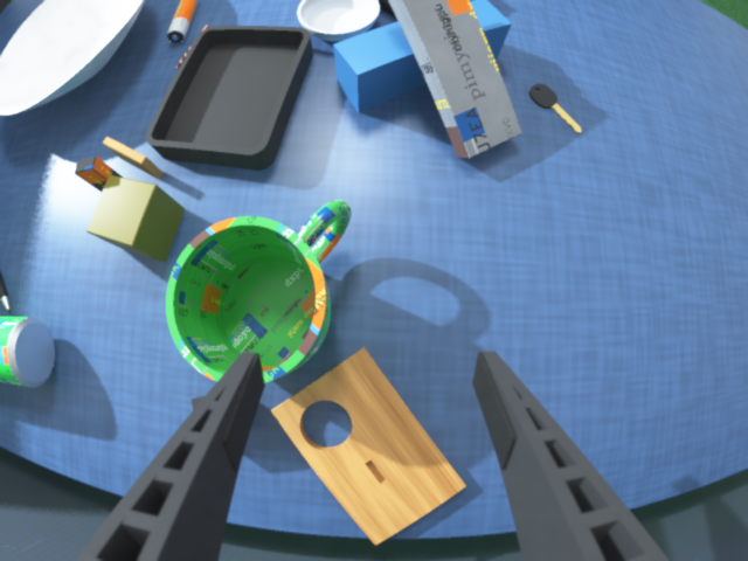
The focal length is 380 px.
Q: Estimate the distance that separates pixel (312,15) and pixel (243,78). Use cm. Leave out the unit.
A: 9.0
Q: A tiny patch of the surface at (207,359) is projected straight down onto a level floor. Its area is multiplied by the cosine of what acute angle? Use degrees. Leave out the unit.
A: 88
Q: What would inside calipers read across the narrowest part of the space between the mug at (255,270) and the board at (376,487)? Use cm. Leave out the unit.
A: 1.3
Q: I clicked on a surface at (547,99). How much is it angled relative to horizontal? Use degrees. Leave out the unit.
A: 1
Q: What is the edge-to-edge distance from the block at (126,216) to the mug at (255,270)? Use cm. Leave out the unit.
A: 5.0
